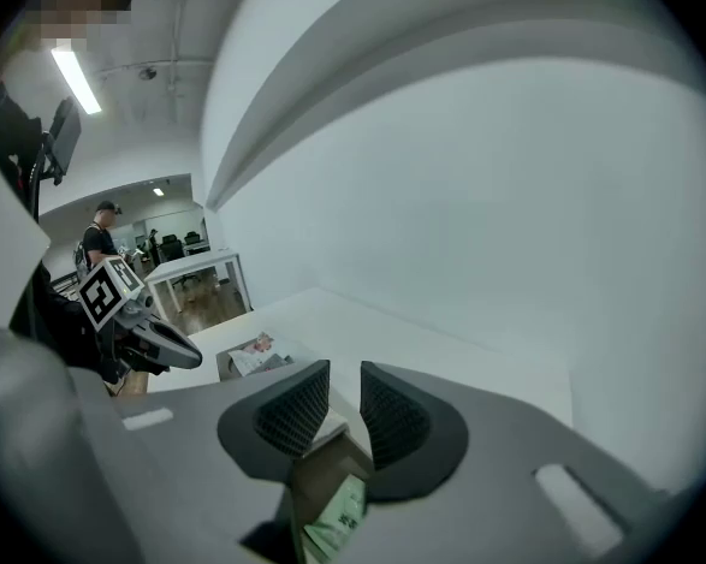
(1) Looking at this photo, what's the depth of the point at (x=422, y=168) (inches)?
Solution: Roughly 13 inches.
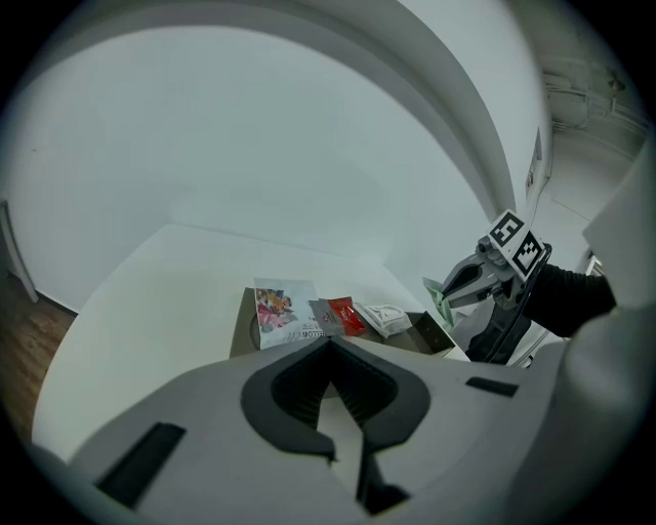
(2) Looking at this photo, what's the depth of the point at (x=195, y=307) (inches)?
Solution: Roughly 7 inches.
